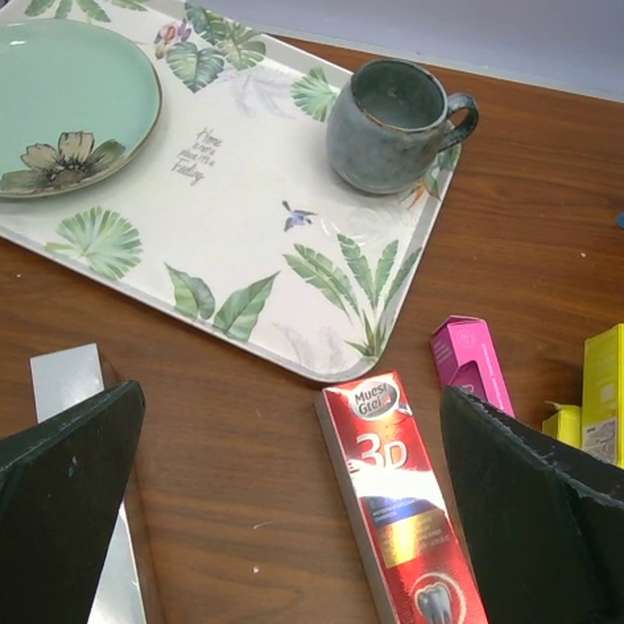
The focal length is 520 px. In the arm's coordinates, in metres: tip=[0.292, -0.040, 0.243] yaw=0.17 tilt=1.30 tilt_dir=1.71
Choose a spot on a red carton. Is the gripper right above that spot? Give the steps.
Red carton: at (410, 552)
Spot straight below the gripper: (258, 493)
Error right in the picture ≈ 0.094 m
Error up in the picture ≈ -0.037 m
Picture right, in the arm's axes = (cos(yaw), sin(yaw)) = (cos(0.17), sin(0.17)) = (0.986, 0.169)
Picture up, in the arm's axes = (-sin(yaw), cos(yaw)) = (-0.169, 0.986)
Move = error right · picture right + error up · picture up = 0.094 · (0.986, 0.169) + (-0.037) · (-0.169, 0.986) = (0.099, -0.021) m
Target = tip + move = (0.292, -0.040) + (0.099, -0.021) = (0.391, -0.061) m
Distance to move = √(0.099² + (-0.021)²) = 0.101 m
Lined up (within 0.02 m)? 0.101 ≥ 0.02, so no
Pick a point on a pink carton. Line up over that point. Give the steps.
Pink carton: at (461, 343)
Spot straight below the gripper: (258, 493)
Error right in the picture ≈ 0.144 m
Error up in the picture ≈ 0.105 m
Picture right, in the arm's axes = (cos(yaw), sin(yaw)) = (cos(0.17), sin(0.17)) = (0.986, 0.169)
Picture up, in the arm's axes = (-sin(yaw), cos(yaw)) = (-0.169, 0.986)
Move = error right · picture right + error up · picture up = 0.144 · (0.986, 0.169) + 0.105 · (-0.169, 0.986) = (0.124, 0.128) m
Target = tip + move = (0.292, -0.040) + (0.124, 0.128) = (0.416, 0.088) m
Distance to move = √(0.124² + 0.128²) = 0.178 m
Already lined up (within 0.02 m)? 0.178 ≥ 0.02, so no
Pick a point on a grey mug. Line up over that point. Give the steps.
Grey mug: at (376, 136)
Spot straight below the gripper: (258, 493)
Error right in the picture ≈ 0.073 m
Error up in the picture ≈ 0.250 m
Picture right, in the arm's axes = (cos(yaw), sin(yaw)) = (cos(0.17), sin(0.17)) = (0.986, 0.169)
Picture up, in the arm's axes = (-sin(yaw), cos(yaw)) = (-0.169, 0.986)
Move = error right · picture right + error up · picture up = 0.073 · (0.986, 0.169) + 0.250 · (-0.169, 0.986) = (0.030, 0.259) m
Target = tip + move = (0.292, -0.040) + (0.030, 0.259) = (0.322, 0.219) m
Distance to move = √(0.030² + 0.259²) = 0.261 m
Already lined up (within 0.02 m)? 0.261 ≥ 0.02, so no
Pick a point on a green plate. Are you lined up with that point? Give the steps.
Green plate: at (33, 108)
Spot straight below the gripper: (258, 493)
Error right in the picture ≈ -0.209 m
Error up in the picture ≈ 0.305 m
Picture right, in the arm's axes = (cos(yaw), sin(yaw)) = (cos(0.17), sin(0.17)) = (0.986, 0.169)
Picture up, in the arm's axes = (-sin(yaw), cos(yaw)) = (-0.169, 0.986)
Move = error right · picture right + error up · picture up = -0.209 · (0.986, 0.169) + 0.305 · (-0.169, 0.986) = (-0.258, 0.265) m
Target = tip + move = (0.292, -0.040) + (-0.258, 0.265) = (0.034, 0.225) m
Distance to move = √((-0.258)² + 0.265²) = 0.370 m
Lined up (within 0.02 m)? 0.370 ≥ 0.02, so no
